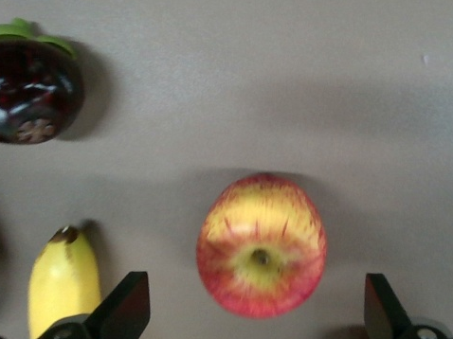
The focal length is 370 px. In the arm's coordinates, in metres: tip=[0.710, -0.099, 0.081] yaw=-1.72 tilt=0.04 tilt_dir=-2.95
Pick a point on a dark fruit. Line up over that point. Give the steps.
Dark fruit: pixel (26, 94)
Spot straight below the gripper: (258, 271)
Offset right in the image ~ -0.116 m
Offset up in the image ~ 0.092 m
Image right, in the arm's axes = (cos(yaw), sin(yaw)) = (cos(-1.72), sin(-1.72)) = (-0.149, -0.989)
Image up, in the arm's axes = (-sin(yaw), cos(yaw)) = (0.989, -0.149)
Move = offset right * image right + offset up * image up = -0.116 * (-0.149, -0.989) + 0.092 * (0.989, -0.149) = (0.108, 0.101) m
New position = tip + move = (0.710, -0.099) + (0.108, 0.101) = (0.818, 0.002) m
Length of the move = sqrt(0.108**2 + 0.101**2) = 0.148 m
Lined up already (within 0.02 m)? 0.148 >= 0.02, so no
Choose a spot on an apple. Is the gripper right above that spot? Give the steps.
Apple: pixel (262, 246)
Spot straight below the gripper: (258, 271)
Offset right in the image ~ 0.002 m
Offset up in the image ~ 0.013 m
Image right, in the arm's axes = (cos(yaw), sin(yaw)) = (cos(-1.72), sin(-1.72)) = (-0.149, -0.989)
Image up, in the arm's axes = (-sin(yaw), cos(yaw)) = (0.989, -0.149)
Move = offset right * image right + offset up * image up = 0.002 * (-0.149, -0.989) + 0.013 * (0.989, -0.149) = (0.013, -0.004) m
New position = tip + move = (0.710, -0.099) + (0.013, -0.004) = (0.723, -0.103) m
Length of the move = sqrt(0.013**2 + (-0.004)**2) = 0.014 m
Lined up (within 0.02 m)? 0.014 < 0.02, so yes
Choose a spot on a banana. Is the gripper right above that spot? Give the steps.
Banana: pixel (63, 278)
Spot straight below the gripper: (258, 271)
Offset right in the image ~ -0.119 m
Offset up in the image ~ -0.017 m
Image right, in the arm's axes = (cos(yaw), sin(yaw)) = (cos(-1.72), sin(-1.72)) = (-0.149, -0.989)
Image up, in the arm's axes = (-sin(yaw), cos(yaw)) = (0.989, -0.149)
Move = offset right * image right + offset up * image up = -0.119 * (-0.149, -0.989) + (-0.017) * (0.989, -0.149) = (0.001, 0.120) m
New position = tip + move = (0.710, -0.099) + (0.001, 0.120) = (0.711, 0.021) m
Length of the move = sqrt(0.001**2 + 0.120**2) = 0.120 m
Lined up (within 0.02 m)? 0.120 >= 0.02, so no
